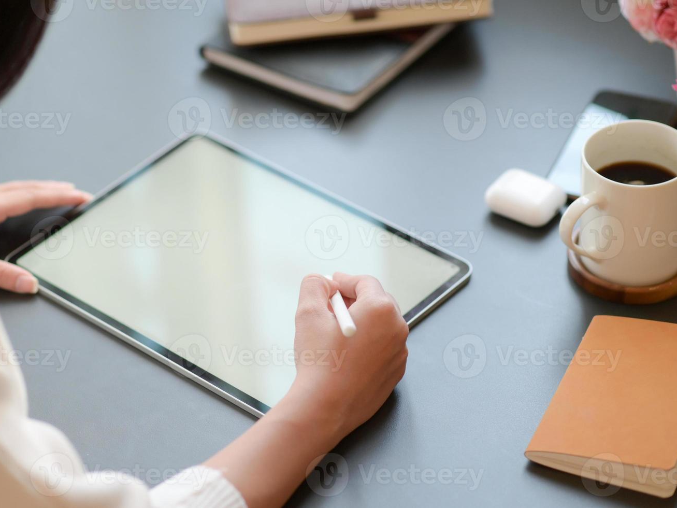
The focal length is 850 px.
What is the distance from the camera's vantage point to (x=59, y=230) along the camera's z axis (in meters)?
1.07

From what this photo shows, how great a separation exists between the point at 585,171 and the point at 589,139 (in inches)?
1.9

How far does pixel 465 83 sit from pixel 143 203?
0.51 m

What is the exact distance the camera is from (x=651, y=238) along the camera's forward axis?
892mm

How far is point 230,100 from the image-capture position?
1.28 m

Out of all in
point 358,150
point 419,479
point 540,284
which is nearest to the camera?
point 419,479

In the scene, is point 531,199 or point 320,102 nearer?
point 531,199

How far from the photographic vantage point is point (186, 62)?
1.36 metres

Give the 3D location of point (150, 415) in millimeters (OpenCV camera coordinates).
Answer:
(-192, 166, 863)

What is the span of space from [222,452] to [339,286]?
22 centimetres

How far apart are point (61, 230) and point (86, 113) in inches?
11.1

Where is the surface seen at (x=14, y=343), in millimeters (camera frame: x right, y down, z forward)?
(-367, 101, 946)

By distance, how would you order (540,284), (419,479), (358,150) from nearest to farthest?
(419,479)
(540,284)
(358,150)

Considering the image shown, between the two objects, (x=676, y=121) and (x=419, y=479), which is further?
(x=676, y=121)

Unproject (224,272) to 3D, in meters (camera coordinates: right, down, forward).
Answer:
(-0.13, 0.02, 1.00)

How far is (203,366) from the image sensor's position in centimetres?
90

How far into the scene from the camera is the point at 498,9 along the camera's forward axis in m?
1.41

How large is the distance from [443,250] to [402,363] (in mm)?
191

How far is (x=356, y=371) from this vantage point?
83 centimetres

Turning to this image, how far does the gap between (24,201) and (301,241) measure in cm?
36

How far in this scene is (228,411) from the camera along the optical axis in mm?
863

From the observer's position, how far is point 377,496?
2.55ft
